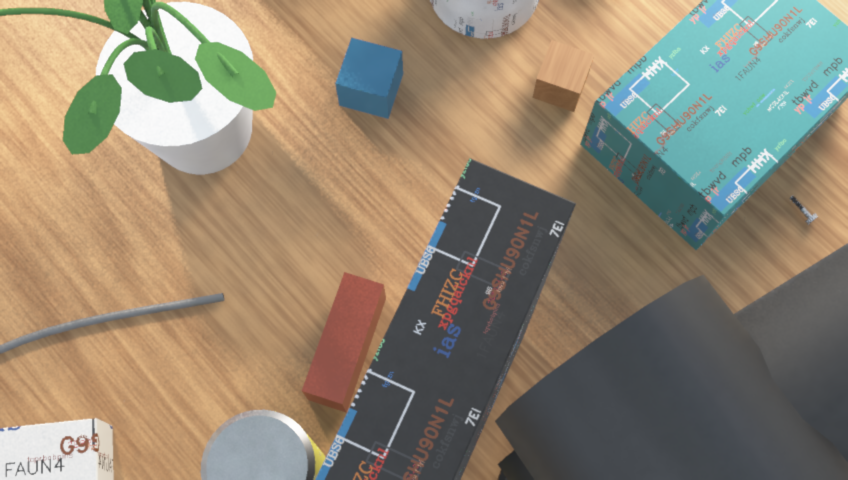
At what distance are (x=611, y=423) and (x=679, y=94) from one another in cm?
46.1

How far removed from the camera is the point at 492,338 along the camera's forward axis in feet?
1.583

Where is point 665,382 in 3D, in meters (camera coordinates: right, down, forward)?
(0.071, 0.042, 0.320)

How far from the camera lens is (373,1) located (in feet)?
2.792

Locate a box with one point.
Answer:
(720, 107)

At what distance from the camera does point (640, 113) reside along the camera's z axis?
0.736 m

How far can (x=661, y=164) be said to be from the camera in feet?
2.399

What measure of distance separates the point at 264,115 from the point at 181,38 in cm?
10.5

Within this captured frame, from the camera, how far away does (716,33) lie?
29.68 inches

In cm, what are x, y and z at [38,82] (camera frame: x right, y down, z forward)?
(-29.3, -12.0, 83.2)

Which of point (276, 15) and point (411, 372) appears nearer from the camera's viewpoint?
point (411, 372)

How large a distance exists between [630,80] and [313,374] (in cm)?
29.1

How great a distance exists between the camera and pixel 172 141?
0.715 metres

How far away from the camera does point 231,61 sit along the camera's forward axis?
529 mm

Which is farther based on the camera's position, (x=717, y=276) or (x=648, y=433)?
(x=717, y=276)

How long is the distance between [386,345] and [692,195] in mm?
324

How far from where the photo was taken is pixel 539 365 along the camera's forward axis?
30.16 inches
